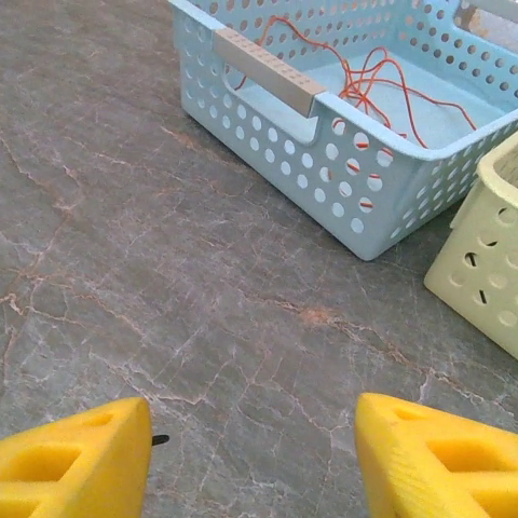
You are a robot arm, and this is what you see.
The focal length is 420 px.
Q: Sideways adjustment for the blue basket at (332, 162) (centimeters)?
A: 4.3 cm right
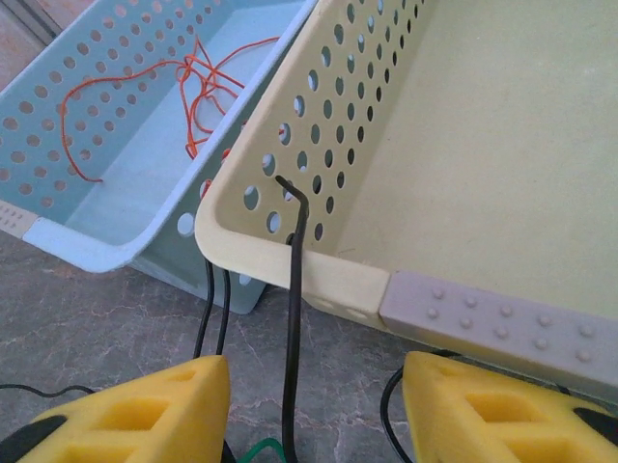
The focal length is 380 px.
Q: Sideways adjustment for the yellow basket at (357, 289) (centimeters)?
A: 1.0 cm right
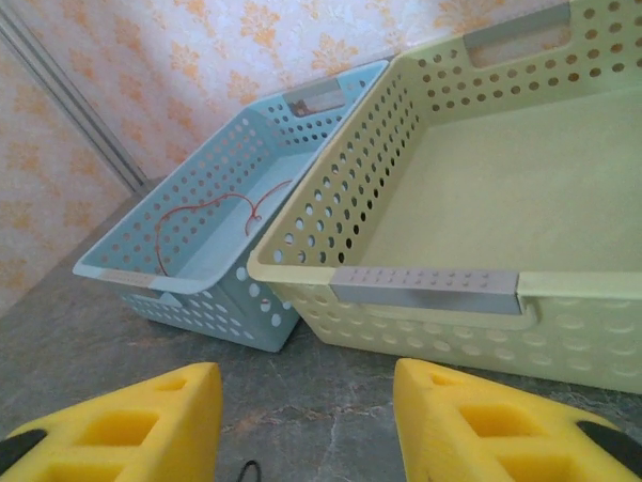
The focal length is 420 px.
Q: Sideways adjustment for the blue basket at (120, 274) (centimeters)?
A: 13.8 cm left
